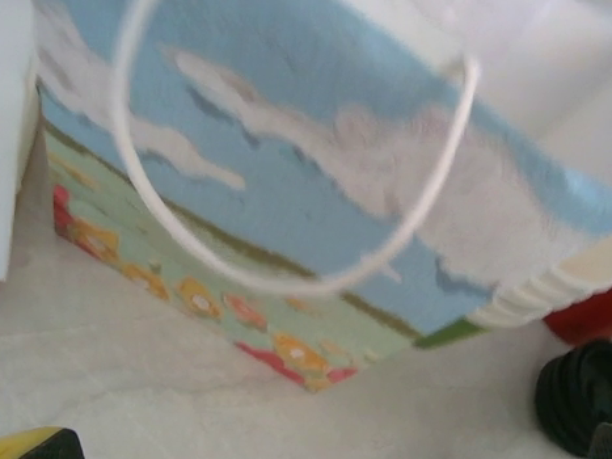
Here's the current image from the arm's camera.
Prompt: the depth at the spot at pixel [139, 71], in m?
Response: 0.187 meters

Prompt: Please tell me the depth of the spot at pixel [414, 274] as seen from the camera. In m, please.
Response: 0.207 meters

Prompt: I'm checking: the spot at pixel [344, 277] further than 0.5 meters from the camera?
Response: no

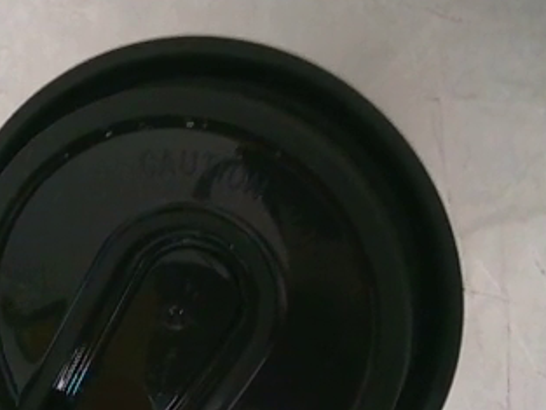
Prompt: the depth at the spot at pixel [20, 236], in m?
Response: 0.103 meters

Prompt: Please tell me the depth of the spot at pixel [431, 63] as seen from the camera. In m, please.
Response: 0.215 meters

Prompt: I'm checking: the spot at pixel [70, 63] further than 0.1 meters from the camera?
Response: yes

